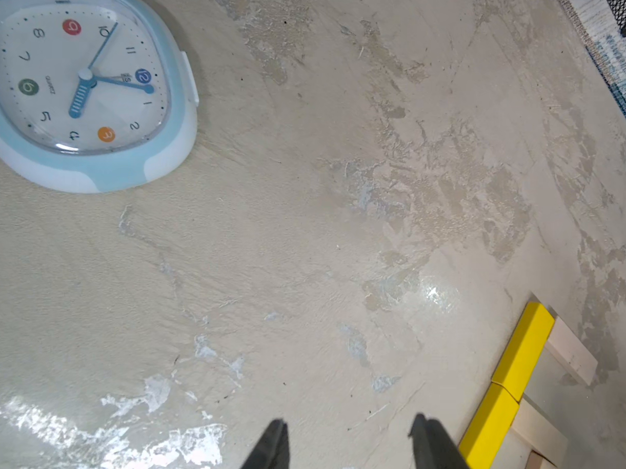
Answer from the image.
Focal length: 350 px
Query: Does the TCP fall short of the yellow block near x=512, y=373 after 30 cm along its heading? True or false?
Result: False
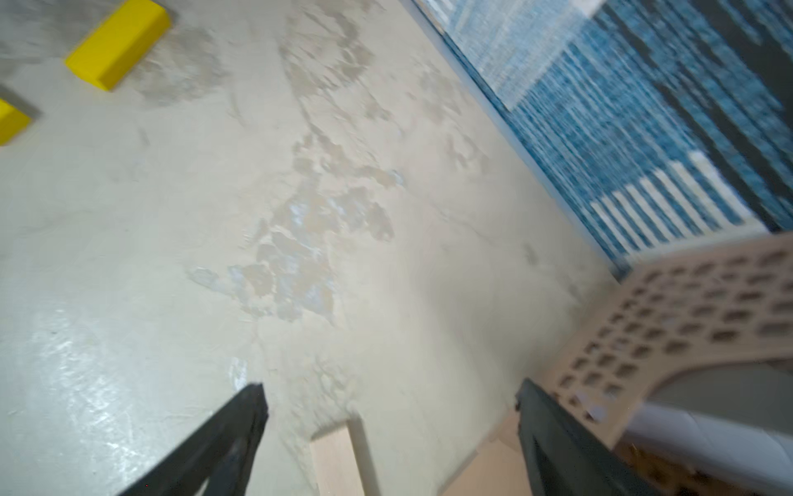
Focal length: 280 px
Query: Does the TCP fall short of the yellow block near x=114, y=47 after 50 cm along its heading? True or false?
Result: False
